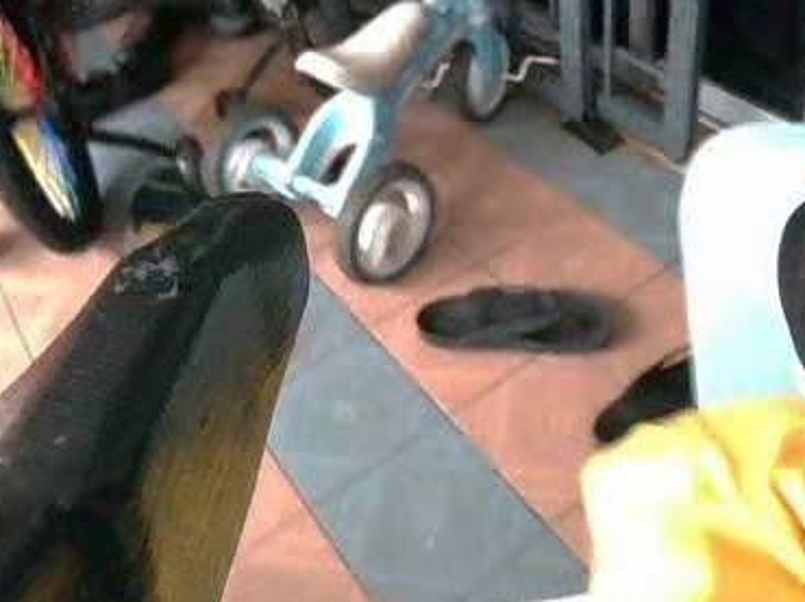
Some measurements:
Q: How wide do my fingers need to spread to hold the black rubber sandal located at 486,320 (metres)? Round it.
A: 0.07 m
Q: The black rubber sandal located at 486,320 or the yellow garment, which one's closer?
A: the yellow garment
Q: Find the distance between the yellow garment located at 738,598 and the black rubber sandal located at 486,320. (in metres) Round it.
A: 0.85 m
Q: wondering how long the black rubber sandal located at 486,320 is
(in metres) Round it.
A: 0.24 m
